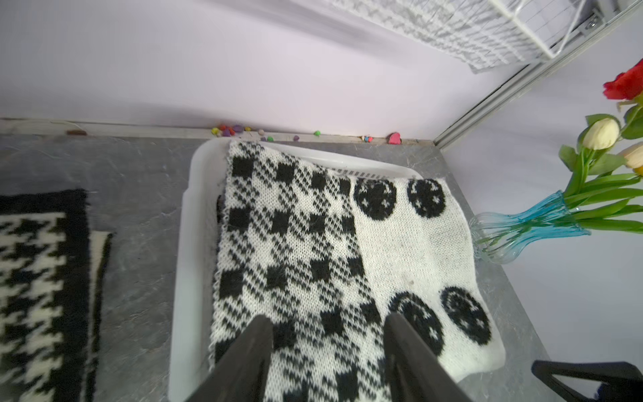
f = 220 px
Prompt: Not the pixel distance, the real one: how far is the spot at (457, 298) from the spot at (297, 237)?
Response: Just about 205 mm.

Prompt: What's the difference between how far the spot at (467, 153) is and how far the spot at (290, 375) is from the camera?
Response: The spot at (467, 153) sits 498 mm further back.

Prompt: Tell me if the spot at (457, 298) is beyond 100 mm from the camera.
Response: Yes.

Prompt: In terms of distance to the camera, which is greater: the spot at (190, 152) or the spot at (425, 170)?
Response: The spot at (425, 170) is deeper.

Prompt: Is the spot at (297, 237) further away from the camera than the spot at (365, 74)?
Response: No.

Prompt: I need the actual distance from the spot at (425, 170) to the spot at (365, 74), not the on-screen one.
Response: Around 315 mm.

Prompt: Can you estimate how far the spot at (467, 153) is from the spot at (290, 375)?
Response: Somewhere around 711 mm.

